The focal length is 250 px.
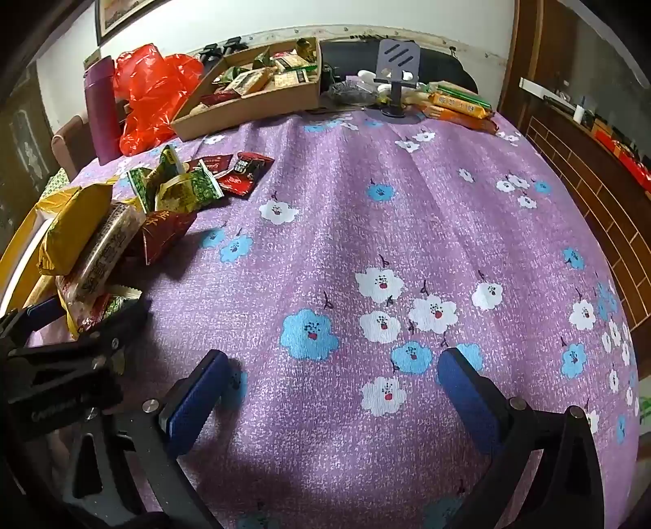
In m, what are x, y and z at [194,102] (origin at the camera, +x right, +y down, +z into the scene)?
(-0.217, -0.280, 0.276)

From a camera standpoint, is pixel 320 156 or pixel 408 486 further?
pixel 320 156

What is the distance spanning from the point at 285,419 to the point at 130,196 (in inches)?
11.11

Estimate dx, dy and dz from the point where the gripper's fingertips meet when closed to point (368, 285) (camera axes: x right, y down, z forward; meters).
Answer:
(0.018, -0.033, 0.004)

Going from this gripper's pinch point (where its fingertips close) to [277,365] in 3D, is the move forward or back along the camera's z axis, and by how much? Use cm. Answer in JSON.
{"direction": "back", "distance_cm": 2.8}

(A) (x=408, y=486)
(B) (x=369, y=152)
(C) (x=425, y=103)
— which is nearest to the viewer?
(A) (x=408, y=486)

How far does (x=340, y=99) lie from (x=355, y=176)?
8.58 inches

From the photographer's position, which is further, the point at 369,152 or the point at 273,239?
the point at 369,152

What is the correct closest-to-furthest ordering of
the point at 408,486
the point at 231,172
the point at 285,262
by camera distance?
1. the point at 408,486
2. the point at 285,262
3. the point at 231,172

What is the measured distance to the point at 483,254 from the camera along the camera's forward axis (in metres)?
0.14

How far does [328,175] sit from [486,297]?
143 mm

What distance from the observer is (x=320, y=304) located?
0.12 m

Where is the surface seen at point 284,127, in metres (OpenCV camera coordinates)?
(-0.053, -0.172, 0.242)

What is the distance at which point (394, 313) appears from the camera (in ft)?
0.41

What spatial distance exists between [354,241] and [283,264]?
0.142 ft

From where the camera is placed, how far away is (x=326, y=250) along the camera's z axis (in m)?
0.14

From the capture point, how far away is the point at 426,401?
98 millimetres

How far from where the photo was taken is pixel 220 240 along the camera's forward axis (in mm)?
158

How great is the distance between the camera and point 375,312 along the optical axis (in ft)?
0.41

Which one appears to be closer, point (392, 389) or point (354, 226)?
point (392, 389)

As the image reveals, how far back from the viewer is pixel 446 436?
8.7 cm

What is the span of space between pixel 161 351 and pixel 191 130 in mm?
288

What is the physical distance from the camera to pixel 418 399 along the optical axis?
0.325ft

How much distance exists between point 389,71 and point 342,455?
1.317 feet

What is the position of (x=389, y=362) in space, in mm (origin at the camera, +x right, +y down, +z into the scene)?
(27, 38, 110)

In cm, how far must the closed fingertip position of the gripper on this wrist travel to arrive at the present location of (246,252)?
7.8

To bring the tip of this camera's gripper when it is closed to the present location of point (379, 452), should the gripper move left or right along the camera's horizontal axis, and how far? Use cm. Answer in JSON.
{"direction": "right", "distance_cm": 1.9}
